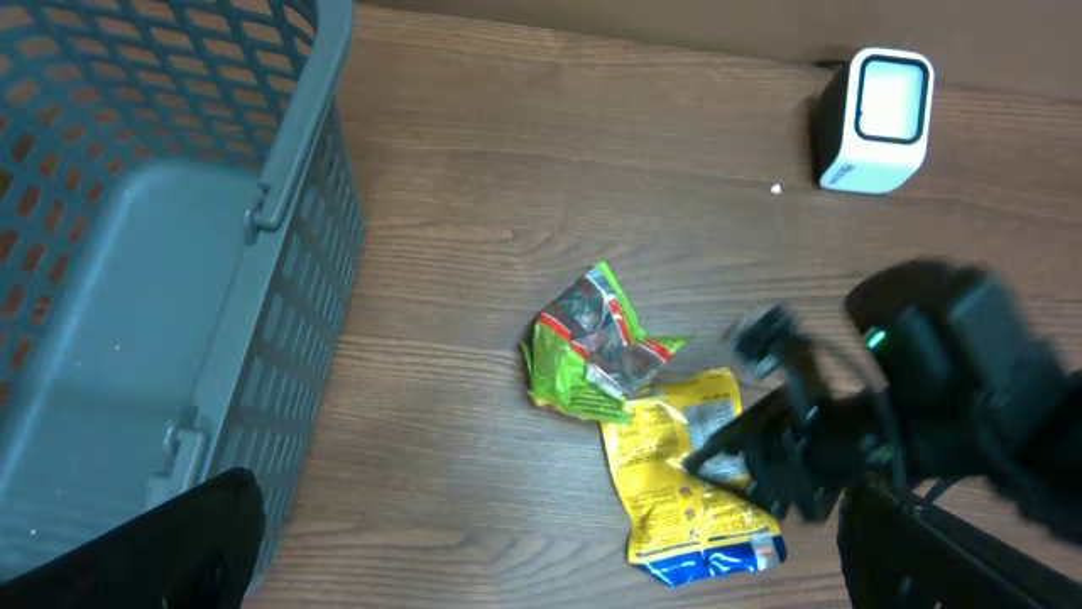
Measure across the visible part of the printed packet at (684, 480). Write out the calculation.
Physical size ≈ 16.5 cm
Edge pixels: (657, 387), (713, 575)
Size in the image = √((713 − 657)² + (575 − 387)²) = 196 px
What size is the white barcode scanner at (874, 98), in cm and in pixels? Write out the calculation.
Physical size ≈ 14.0 cm
Edge pixels: (864, 191), (880, 48)
Size in the image = √((880 − 864)² + (191 − 48)²) = 144 px
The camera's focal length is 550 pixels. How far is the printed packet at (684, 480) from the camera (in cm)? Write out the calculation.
Distance = focal length × physical size ÷ size in the image = 550 × 16.5 ÷ 196 = 46.3 cm
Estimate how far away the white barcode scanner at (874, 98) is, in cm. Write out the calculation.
Distance = focal length × physical size ÷ size in the image = 550 × 14.0 ÷ 144 = 53.5 cm
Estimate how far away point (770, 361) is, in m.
0.368
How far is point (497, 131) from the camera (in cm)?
58.3
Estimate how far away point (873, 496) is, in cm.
8.4
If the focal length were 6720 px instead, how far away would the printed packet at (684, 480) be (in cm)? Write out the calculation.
Distance = focal length × physical size ÷ size in the image = 6720 × 16.5 ÷ 196 = 565.7 cm
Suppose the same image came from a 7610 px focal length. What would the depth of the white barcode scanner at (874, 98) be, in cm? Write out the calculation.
Distance = focal length × physical size ÷ size in the image = 7610 × 14.0 ÷ 144 = 739.9 cm
